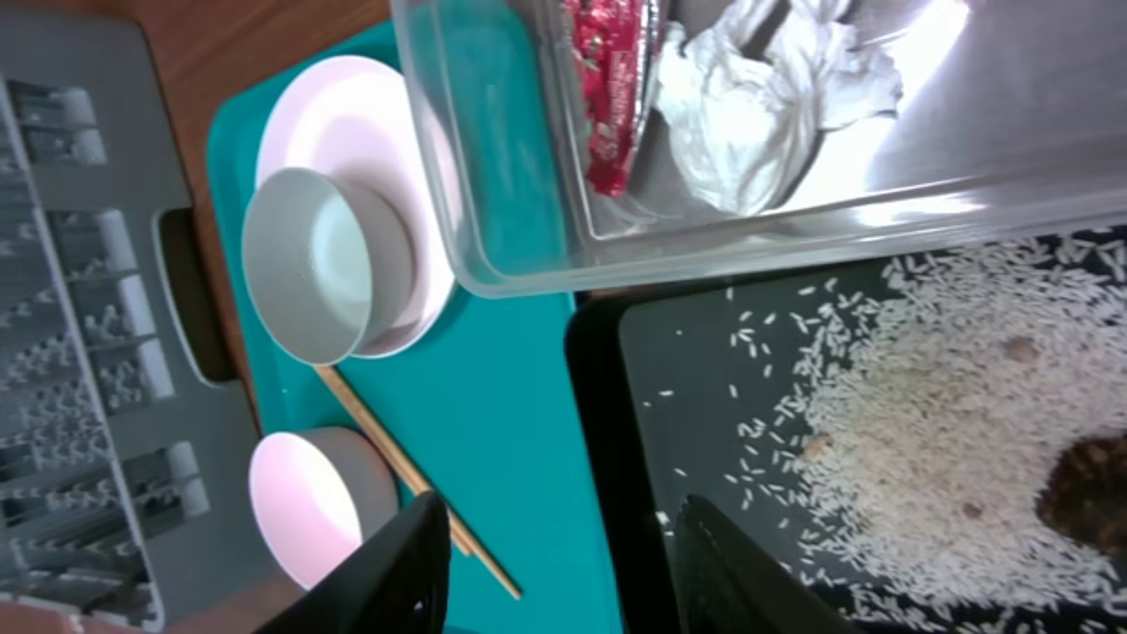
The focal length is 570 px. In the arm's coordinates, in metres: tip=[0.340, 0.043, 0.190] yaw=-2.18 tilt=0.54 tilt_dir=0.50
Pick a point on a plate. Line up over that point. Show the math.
Plate: at (338, 132)
Where the gripper would land: (762, 318)
Gap right in the picture ≈ -0.272 m
Gap up in the picture ≈ 0.097 m
Picture right, in the arm's axes = (cos(yaw), sin(yaw)) = (cos(-2.18), sin(-2.18)) = (-0.572, -0.820)
Picture up, in the arm's axes = (-sin(yaw), cos(yaw)) = (0.820, -0.572)
Move = gap right · picture right + gap up · picture up = -0.272 · (-0.572, -0.820) + 0.097 · (0.820, -0.572) = (0.235, 0.168) m
New position = tip + move = (0.340, 0.043) + (0.235, 0.168) = (0.575, 0.211) m
Length of the move = √(0.235² + 0.168²) = 0.289 m
Lined up before the move (within 0.02 m)? 0.289 ≥ 0.02, so no
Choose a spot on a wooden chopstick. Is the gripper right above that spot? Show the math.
Wooden chopstick: at (338, 386)
Where the gripper would land: (762, 318)
Gap right in the picture ≈ -0.288 m
Gap up in the picture ≈ -0.079 m
Picture right, in the arm's axes = (cos(yaw), sin(yaw)) = (cos(-2.18), sin(-2.18)) = (-0.572, -0.820)
Picture up, in the arm's axes = (-sin(yaw), cos(yaw)) = (0.820, -0.572)
Move = gap right · picture right + gap up · picture up = -0.288 · (-0.572, -0.820) + (-0.079) · (0.820, -0.572) = (0.100, 0.281) m
New position = tip + move = (0.340, 0.043) + (0.100, 0.281) = (0.440, 0.324) m
Length of the move = √(0.100² + 0.281²) = 0.298 m
Lined up (within 0.02 m)? 0.298 ≥ 0.02, so no
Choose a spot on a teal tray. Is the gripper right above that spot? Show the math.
Teal tray: at (471, 398)
Where the gripper would land: (762, 318)
Gap right in the picture ≈ -0.172 m
Gap up in the picture ≈ -0.070 m
Picture right, in the arm's axes = (cos(yaw), sin(yaw)) = (cos(-2.18), sin(-2.18)) = (-0.572, -0.820)
Picture up, in the arm's axes = (-sin(yaw), cos(yaw)) = (0.820, -0.572)
Move = gap right · picture right + gap up · picture up = -0.172 · (-0.572, -0.820) + (-0.070) · (0.820, -0.572) = (0.041, 0.181) m
New position = tip + move = (0.340, 0.043) + (0.041, 0.181) = (0.381, 0.224) m
Length of the move = √(0.041² + 0.181²) = 0.186 m
Lined up (within 0.02 m)? 0.186 ≥ 0.02, so no
